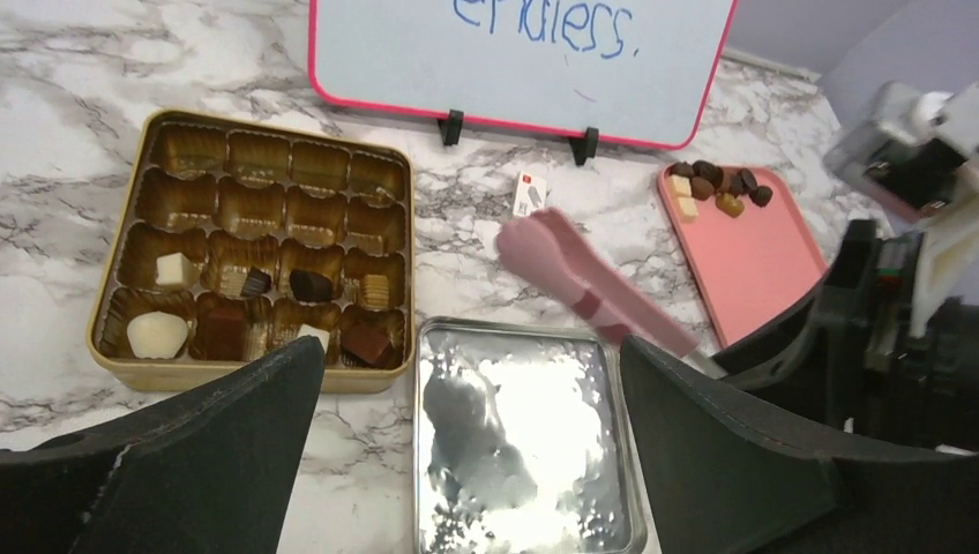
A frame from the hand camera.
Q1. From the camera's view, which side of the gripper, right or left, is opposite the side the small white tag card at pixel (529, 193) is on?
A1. left

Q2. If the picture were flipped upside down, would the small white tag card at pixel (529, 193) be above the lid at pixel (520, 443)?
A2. no

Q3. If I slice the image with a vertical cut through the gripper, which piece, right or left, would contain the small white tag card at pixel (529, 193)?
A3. right

